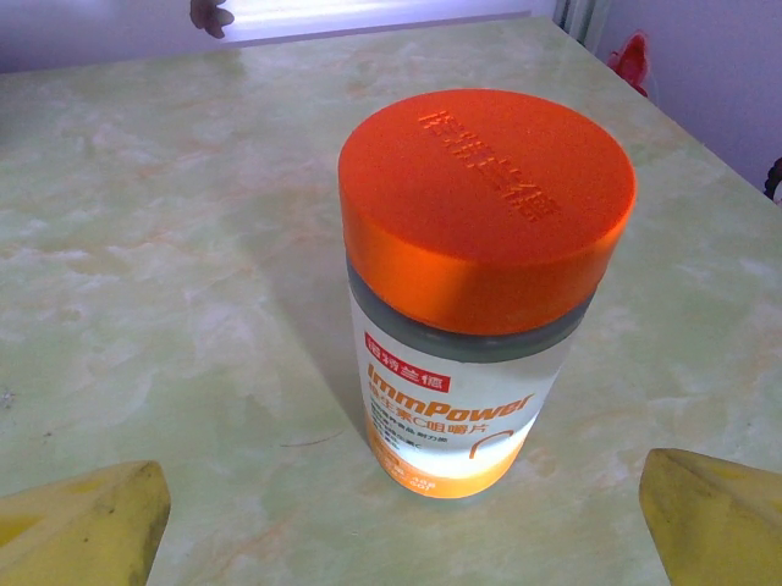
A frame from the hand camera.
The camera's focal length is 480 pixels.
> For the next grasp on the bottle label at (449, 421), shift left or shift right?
right
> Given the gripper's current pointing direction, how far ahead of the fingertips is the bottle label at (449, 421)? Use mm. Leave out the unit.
15
